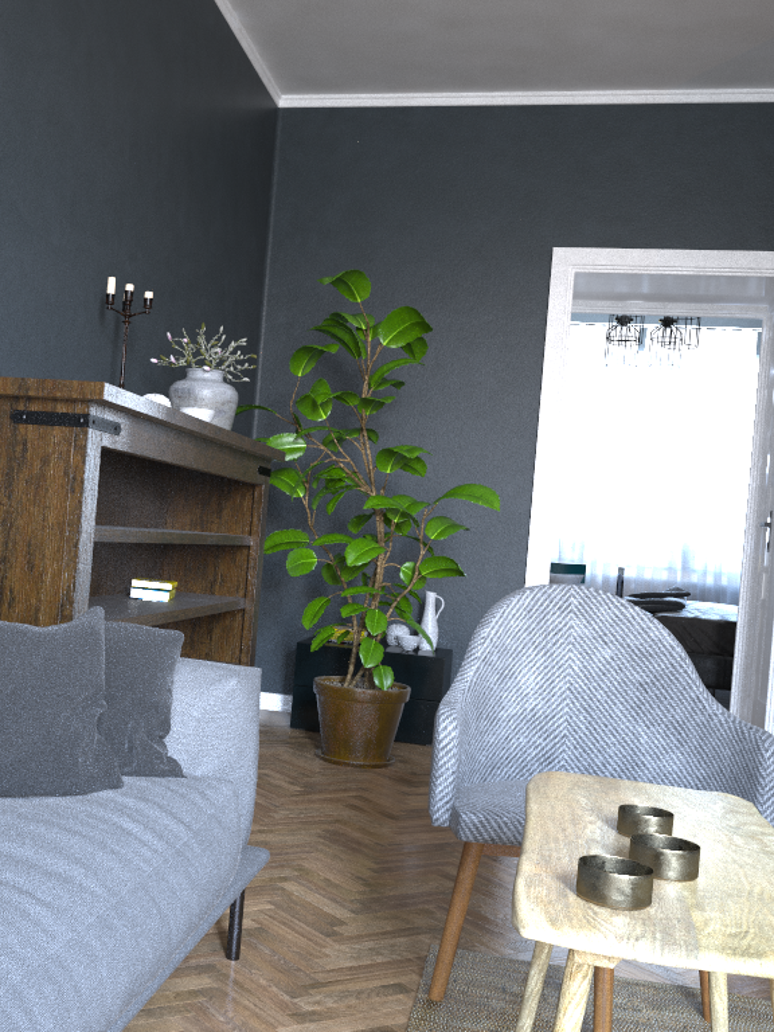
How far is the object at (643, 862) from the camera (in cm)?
128.5
